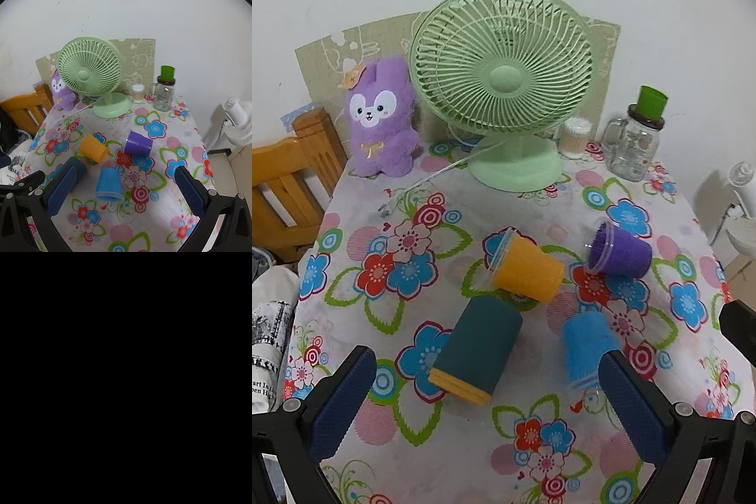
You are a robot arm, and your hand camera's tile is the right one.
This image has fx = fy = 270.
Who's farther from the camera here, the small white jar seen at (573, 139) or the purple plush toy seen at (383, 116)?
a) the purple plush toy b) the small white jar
b

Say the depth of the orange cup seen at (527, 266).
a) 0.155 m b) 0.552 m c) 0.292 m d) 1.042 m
c

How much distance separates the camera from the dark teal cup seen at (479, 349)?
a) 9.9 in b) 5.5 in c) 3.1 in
a

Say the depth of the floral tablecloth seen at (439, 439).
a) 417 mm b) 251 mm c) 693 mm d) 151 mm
b

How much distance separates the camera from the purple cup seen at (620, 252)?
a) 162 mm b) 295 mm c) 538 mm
b

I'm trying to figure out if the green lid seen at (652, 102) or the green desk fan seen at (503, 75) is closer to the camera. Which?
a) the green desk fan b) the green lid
a

